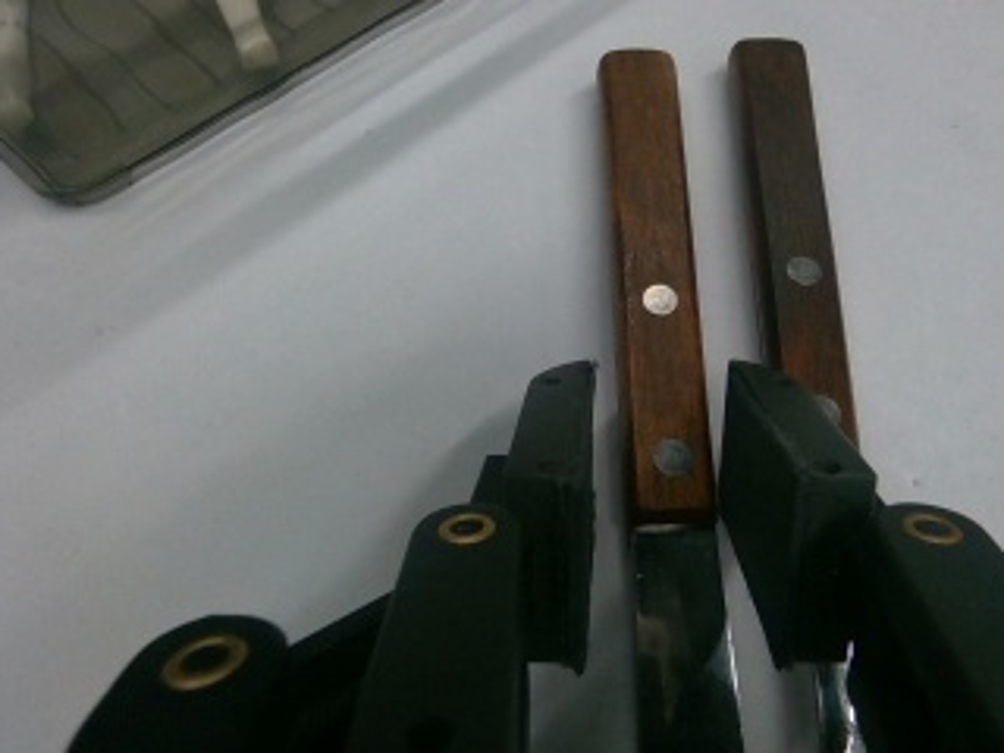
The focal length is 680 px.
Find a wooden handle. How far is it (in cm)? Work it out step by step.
Pixel: (660, 368)
Endpoints: (616, 291), (694, 284)
Apparent span = √((694 - 616)² + (291 - 284)²) = 78 px
Physical span ≈ 1.1 cm
Depth = focal length × physical span / apparent span = 680 × 1.1 / 78 = 9.6 cm
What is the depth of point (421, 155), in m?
0.14
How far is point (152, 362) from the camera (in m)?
0.12
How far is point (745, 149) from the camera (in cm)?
13.9
